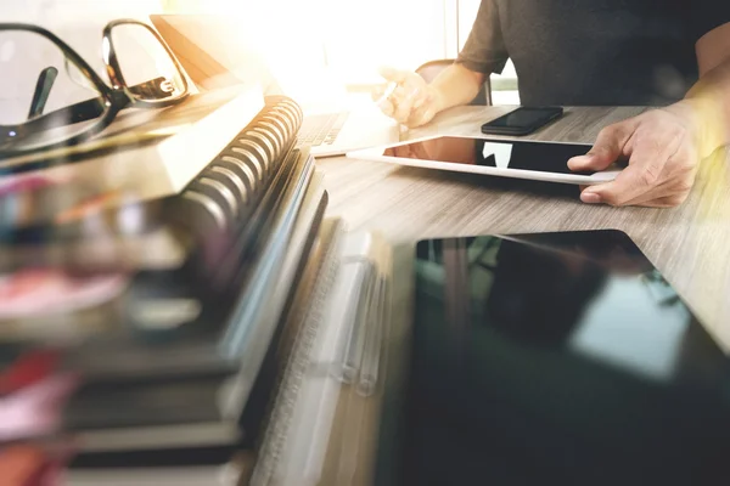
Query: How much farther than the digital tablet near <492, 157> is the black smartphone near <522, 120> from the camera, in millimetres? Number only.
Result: 152
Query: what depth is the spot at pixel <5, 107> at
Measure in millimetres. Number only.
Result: 471
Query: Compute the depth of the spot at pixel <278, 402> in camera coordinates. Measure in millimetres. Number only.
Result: 284
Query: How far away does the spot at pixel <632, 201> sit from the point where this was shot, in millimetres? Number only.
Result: 466
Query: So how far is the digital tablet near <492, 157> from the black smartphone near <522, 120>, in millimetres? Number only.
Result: 177
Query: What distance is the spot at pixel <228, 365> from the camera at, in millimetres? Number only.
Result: 240
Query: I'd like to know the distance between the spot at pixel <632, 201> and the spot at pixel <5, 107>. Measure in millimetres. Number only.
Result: 475
